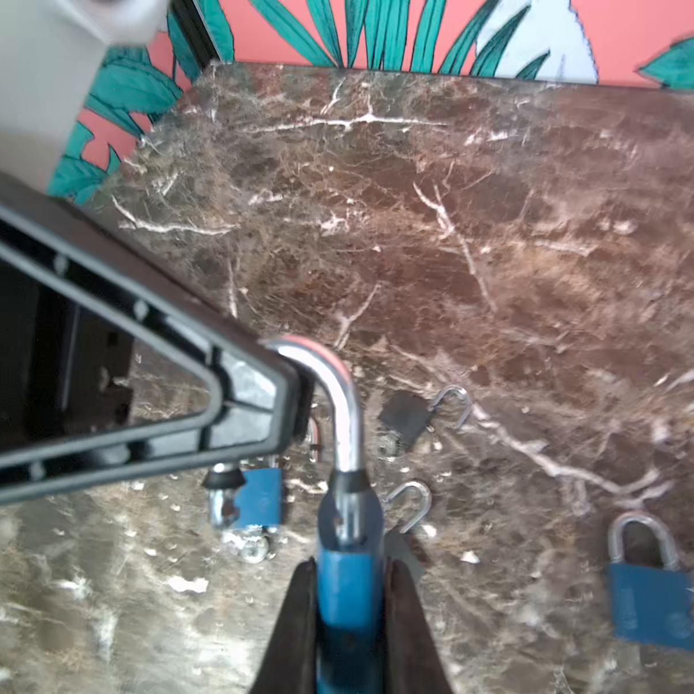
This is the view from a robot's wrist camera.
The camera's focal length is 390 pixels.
Operator: Hey, quick question: would the blue metal padlock @ (653,594) be narrow enough for the gripper if the fingers open to 1 in?
Robot: nope
Operator: Taking the small dark grey padlock @ (394,543) as the fixed target, in which direction, right or left, must the blue metal padlock @ (653,594) travel within the frame?
Robot: left
